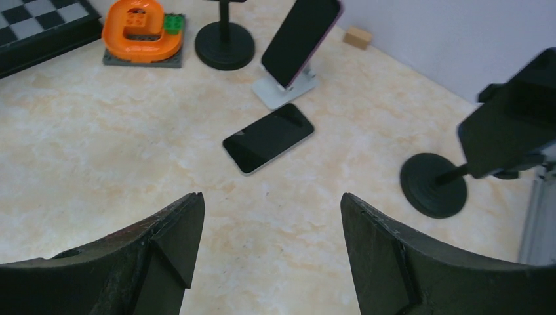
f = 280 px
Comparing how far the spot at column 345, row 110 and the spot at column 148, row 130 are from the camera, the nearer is the spot at column 148, row 130.
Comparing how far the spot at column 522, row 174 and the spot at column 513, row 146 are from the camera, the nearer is the spot at column 513, row 146.
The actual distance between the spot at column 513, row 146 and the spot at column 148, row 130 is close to 18.3 inches.
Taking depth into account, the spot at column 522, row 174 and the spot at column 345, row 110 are 13.5 inches apart.
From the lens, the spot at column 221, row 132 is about 18.1 inches away.
